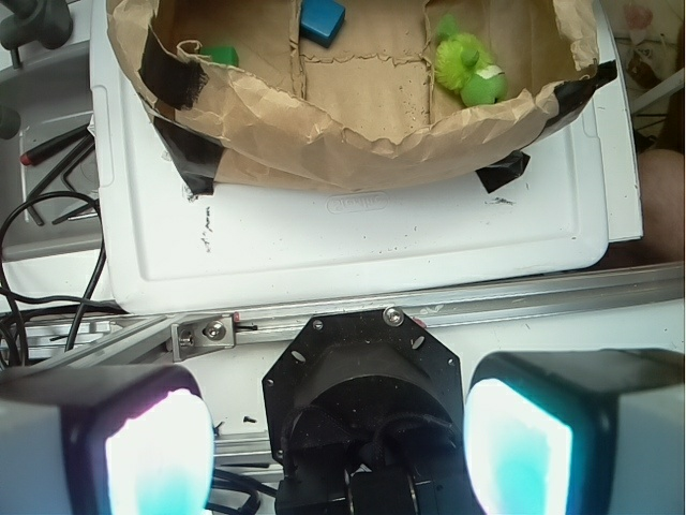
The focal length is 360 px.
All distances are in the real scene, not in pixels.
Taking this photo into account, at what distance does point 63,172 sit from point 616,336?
683 mm

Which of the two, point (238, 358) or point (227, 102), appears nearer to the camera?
point (227, 102)

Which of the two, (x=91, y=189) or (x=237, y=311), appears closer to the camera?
(x=237, y=311)

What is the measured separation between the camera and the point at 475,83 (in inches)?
10.08

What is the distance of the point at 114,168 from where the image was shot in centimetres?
30.8

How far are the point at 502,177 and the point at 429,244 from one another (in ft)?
0.26

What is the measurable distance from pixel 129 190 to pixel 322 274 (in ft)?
0.61

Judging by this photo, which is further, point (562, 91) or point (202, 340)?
point (202, 340)

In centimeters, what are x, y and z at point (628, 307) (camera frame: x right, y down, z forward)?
(26.6, 4.0, 29.0)

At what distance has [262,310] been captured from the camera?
0.982ft

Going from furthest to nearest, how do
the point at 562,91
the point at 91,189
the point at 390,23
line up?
1. the point at 91,189
2. the point at 390,23
3. the point at 562,91

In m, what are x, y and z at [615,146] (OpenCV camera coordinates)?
(0.260, -0.103, 0.294)

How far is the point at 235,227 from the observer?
0.30m

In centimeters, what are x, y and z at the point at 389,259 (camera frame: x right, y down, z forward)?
(5.2, -0.2, 28.8)

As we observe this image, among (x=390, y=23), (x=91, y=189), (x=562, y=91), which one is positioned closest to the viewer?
(x=562, y=91)

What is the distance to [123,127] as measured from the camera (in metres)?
0.31

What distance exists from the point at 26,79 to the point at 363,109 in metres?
0.49

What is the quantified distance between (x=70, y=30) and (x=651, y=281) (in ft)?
2.36

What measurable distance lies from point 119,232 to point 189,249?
0.221 ft

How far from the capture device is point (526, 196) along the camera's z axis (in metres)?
0.29

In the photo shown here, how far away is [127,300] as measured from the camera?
0.995 feet

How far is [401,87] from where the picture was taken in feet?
0.95

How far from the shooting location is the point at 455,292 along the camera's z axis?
0.28 m
